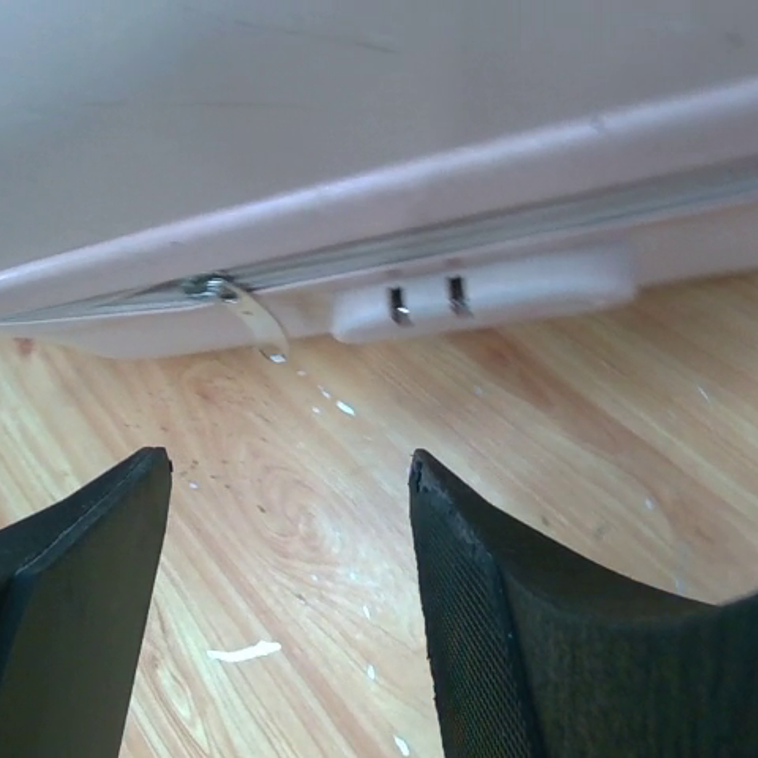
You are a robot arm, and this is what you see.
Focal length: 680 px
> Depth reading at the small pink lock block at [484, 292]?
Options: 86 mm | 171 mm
171 mm
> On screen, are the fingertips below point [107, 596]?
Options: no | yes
no
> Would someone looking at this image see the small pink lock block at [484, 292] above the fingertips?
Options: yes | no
yes
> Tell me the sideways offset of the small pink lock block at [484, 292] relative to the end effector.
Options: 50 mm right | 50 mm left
50 mm right
